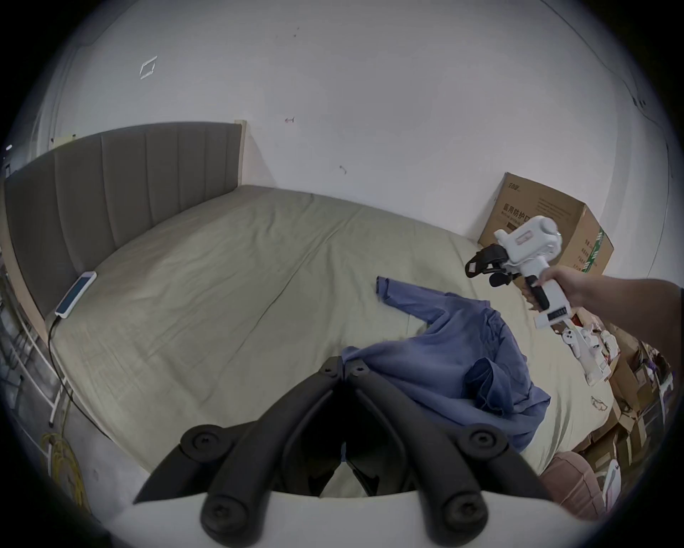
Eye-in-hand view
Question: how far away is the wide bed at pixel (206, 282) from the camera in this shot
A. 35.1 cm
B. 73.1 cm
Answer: A. 35.1 cm

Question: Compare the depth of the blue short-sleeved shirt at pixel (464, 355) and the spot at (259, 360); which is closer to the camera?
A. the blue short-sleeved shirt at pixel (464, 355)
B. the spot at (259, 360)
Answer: B. the spot at (259, 360)

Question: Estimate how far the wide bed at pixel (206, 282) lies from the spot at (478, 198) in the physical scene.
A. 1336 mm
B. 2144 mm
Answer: A. 1336 mm

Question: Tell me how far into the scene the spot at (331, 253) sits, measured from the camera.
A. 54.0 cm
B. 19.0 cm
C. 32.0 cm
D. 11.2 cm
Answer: A. 54.0 cm

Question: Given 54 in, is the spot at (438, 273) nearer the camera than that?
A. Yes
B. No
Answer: A. Yes

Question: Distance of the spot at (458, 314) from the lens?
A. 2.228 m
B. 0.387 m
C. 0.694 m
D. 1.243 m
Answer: B. 0.387 m

